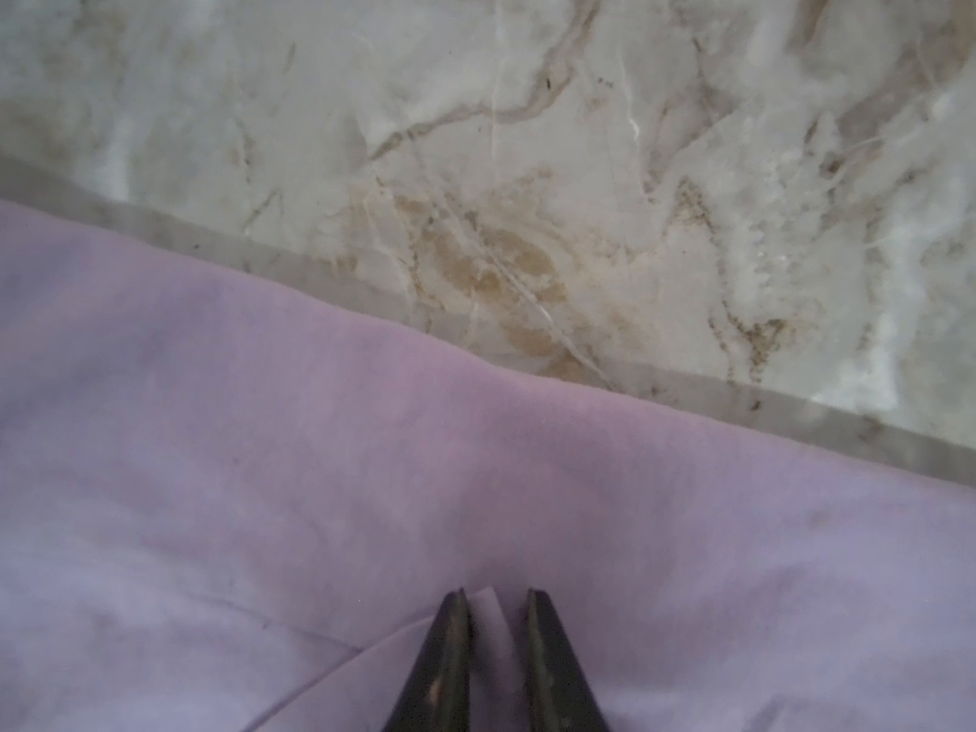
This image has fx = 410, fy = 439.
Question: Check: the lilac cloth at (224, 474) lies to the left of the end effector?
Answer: Yes.

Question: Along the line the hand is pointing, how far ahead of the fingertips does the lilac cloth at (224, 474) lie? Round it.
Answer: ~2 cm.

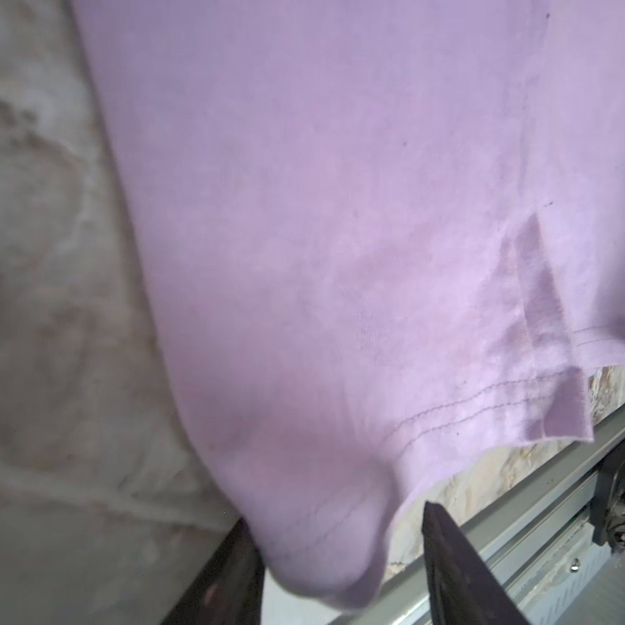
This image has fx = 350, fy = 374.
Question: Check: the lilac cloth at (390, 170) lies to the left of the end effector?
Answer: No.

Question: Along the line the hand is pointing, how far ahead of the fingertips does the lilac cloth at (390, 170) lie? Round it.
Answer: ~3 cm.

